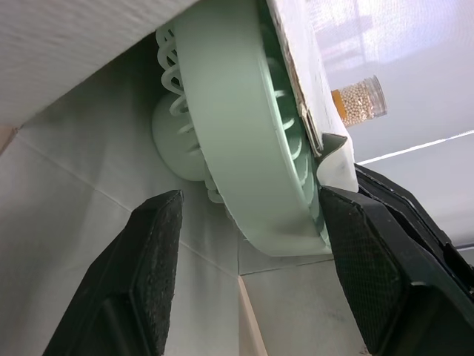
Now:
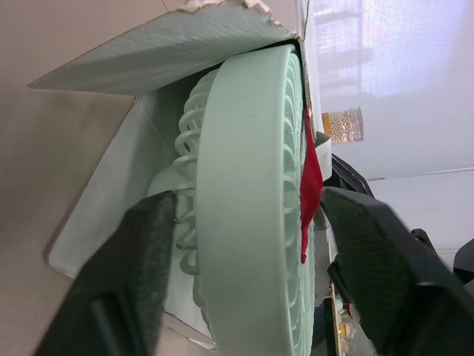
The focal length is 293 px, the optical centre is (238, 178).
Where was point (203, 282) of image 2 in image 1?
moved
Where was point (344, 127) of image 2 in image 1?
[360, 102]
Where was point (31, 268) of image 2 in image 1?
out of view
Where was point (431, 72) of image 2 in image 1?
[449, 20]
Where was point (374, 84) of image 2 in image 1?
[383, 48]
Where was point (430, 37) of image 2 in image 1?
out of view
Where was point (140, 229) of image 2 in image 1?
on the gripper
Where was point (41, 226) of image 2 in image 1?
out of view
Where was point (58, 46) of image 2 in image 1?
out of view
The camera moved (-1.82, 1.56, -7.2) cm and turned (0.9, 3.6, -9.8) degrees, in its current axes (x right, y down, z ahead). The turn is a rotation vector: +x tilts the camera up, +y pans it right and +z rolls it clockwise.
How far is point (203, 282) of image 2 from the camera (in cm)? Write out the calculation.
In image 1: it moved, so can't triangulate
Depth by eye ≈ 7.9 cm
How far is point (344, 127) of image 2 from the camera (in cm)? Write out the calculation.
In image 1: (360, 102)
Lens distortion: small
Corrected for the turn = (360, 102) rotated by (-0.9, -3.6, 9.8) degrees = (349, 128)
Parallax in x = 349 − 344 = 5 px, too small to triangulate
Depth by eye ≈ 47.3 cm
